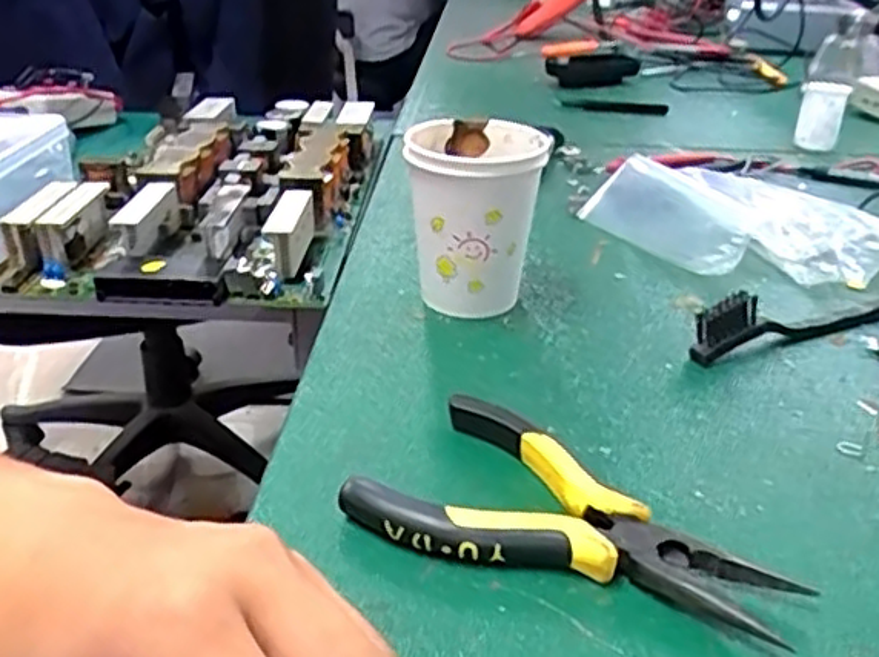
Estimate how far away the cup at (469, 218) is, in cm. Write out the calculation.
Edge pixels: (489, 119), (487, 318)
Real size ≈ 10.7 cm
Size in pixels = √((489 − 487)² + (318 − 119)²) = 199 px
Focal length ≈ 860 px
Distance = focal length × real size ÷ size in pixels = 860 × 10.7 ÷ 199 = 46.2 cm
